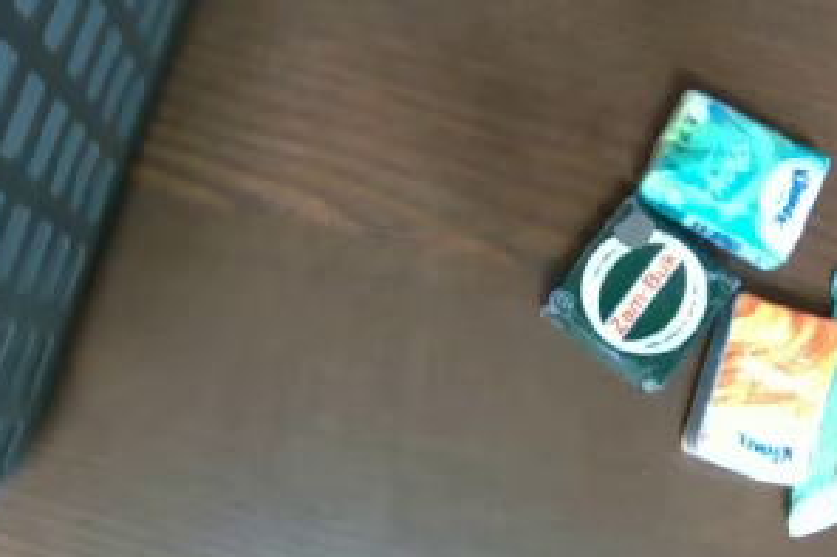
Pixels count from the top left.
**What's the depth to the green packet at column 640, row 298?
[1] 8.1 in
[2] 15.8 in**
[2] 15.8 in

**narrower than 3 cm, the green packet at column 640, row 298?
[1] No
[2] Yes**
[1] No

